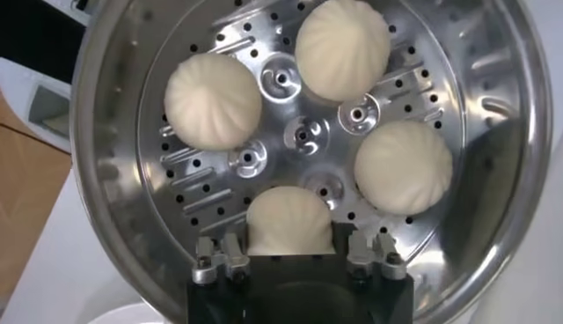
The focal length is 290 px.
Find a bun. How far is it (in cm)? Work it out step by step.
Location: (290, 221)
Edge pixels: (246, 221), (331, 219)
Span in the image = √((331 − 246)² + (221 − 219)²) = 85 px
True span ≈ 6.7 cm
Depth = focal length × true span ÷ span in the image = 290 × 6.7 ÷ 85 = 22.9 cm
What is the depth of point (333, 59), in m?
0.213
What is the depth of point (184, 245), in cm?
25.1
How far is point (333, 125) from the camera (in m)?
0.251
